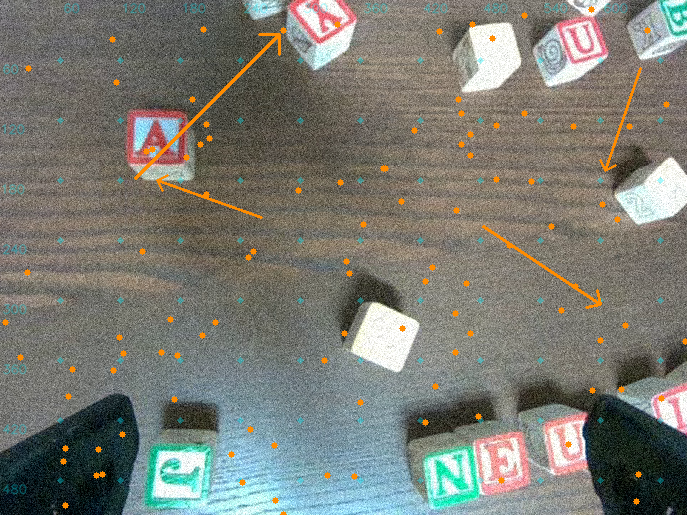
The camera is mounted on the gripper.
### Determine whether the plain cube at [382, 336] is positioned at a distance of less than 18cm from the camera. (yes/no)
No

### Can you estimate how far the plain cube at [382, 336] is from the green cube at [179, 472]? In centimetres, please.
12.4

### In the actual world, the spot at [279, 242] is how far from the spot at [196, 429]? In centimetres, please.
11.7

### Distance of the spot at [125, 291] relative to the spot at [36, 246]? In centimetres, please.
5.4

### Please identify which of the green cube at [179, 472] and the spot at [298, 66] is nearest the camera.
green cube at [179, 472]

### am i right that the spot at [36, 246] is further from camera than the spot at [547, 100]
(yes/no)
No

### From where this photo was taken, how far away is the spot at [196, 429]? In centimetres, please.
26.3

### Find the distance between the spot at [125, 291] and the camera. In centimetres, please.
26.7

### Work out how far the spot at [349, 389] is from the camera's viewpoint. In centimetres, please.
27.8

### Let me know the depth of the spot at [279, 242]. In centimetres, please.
28.3

